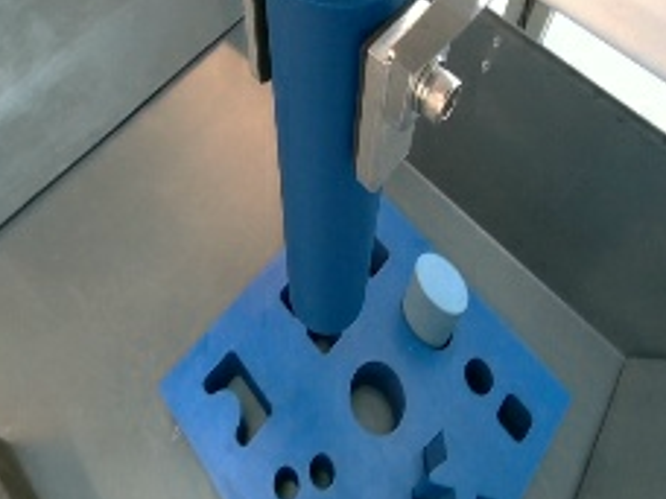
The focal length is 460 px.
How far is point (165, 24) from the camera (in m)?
0.548
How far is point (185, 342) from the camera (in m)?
0.419
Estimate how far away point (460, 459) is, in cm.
28.6
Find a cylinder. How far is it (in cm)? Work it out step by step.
Pixel: (436, 299)
Edges: (408, 291), (463, 311)
Apparent size = √((463 − 408)² + (311 − 291)²) = 59 px
Real size ≈ 4.3 cm
Depth = focal length × real size / apparent size = 460 × 4.3 / 59 = 33.5 cm
